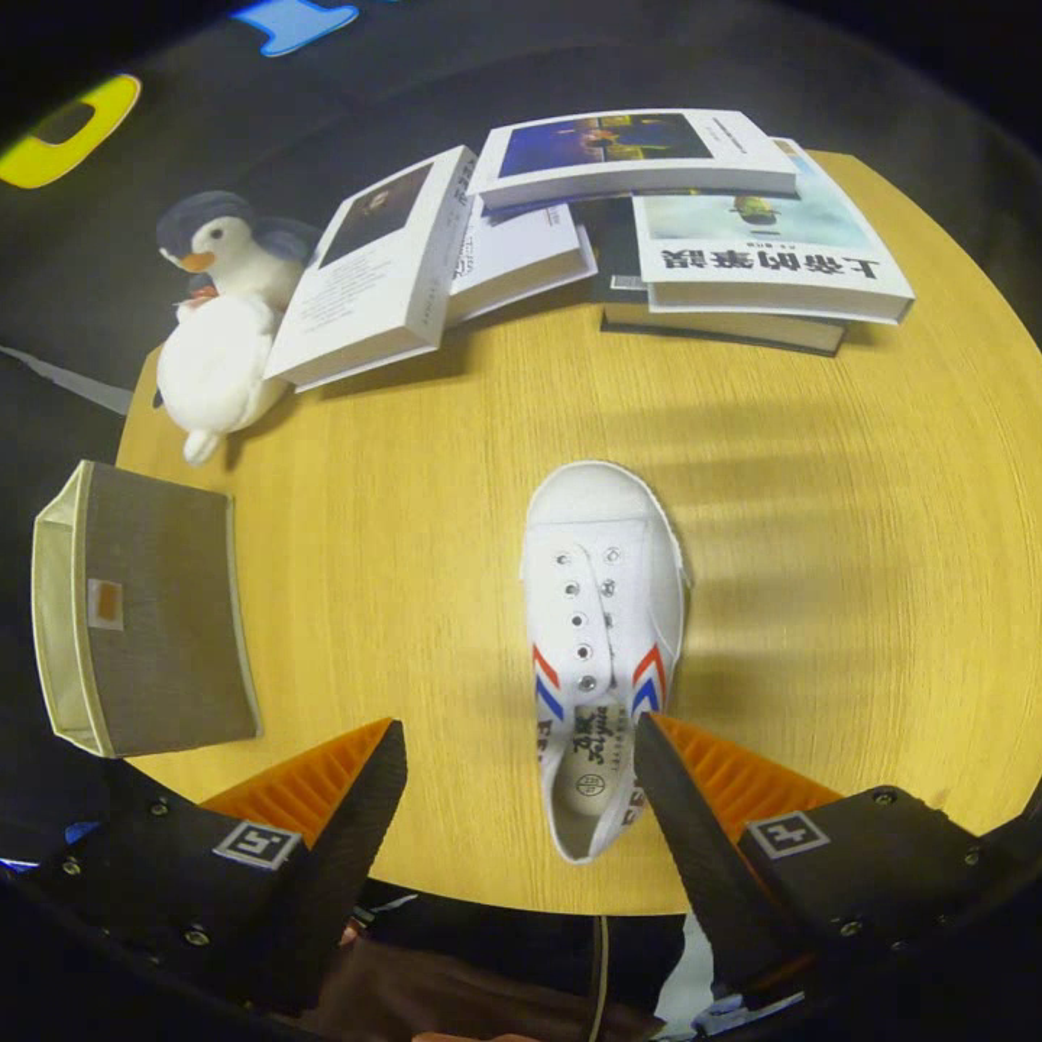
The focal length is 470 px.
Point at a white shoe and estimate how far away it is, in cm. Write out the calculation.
Position in the image: (604, 638)
Edges: (532, 667), (682, 654)
Span in pixels = √((682 − 532)² + (667 − 654)²) = 151 px
Real span ≈ 8.0 cm
Distance from the camera = focal length × real span ÷ span in pixels = 470 × 8.0 ÷ 151 = 24.9 cm
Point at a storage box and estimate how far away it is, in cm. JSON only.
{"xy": [143, 617], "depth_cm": 28.7}
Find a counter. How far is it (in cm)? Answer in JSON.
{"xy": [851, 579], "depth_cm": 23.5}
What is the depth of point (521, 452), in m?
0.321
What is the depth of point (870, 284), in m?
0.178
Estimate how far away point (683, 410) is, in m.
0.285
